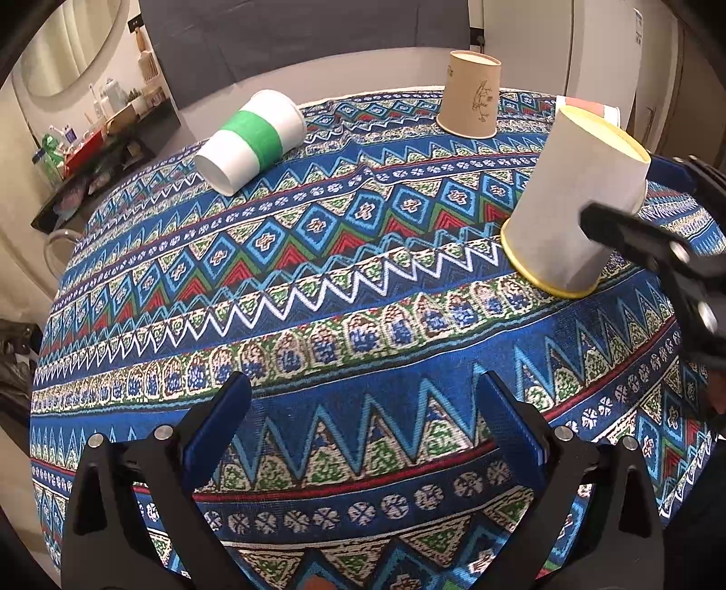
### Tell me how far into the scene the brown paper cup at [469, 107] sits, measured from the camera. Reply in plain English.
I'd say 8.4in.

